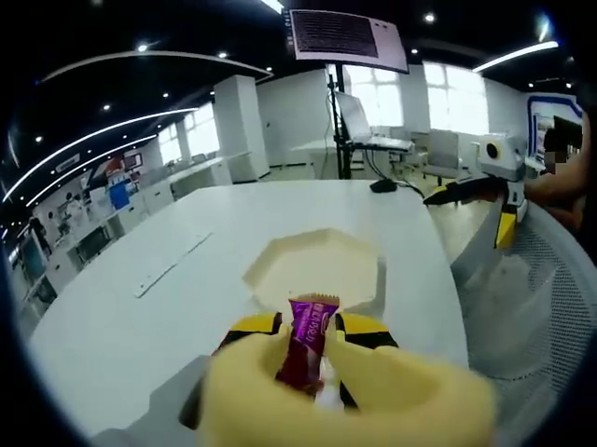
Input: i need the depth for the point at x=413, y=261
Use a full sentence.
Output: The z-distance from the camera to the point at x=413, y=261 is 30.4 cm.
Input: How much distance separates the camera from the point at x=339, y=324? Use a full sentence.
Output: The depth of the point at x=339, y=324 is 9.6 cm.
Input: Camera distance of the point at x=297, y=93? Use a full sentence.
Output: Measured from the camera, the point at x=297, y=93 is 383.6 cm away.
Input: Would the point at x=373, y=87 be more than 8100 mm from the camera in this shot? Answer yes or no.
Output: no
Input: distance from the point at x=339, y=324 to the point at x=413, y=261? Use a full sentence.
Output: In the real scene, the point at x=339, y=324 and the point at x=413, y=261 are separated by 26.8 cm, point to point.
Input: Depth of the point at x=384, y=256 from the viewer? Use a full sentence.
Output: Measured from the camera, the point at x=384, y=256 is 33.0 cm away.
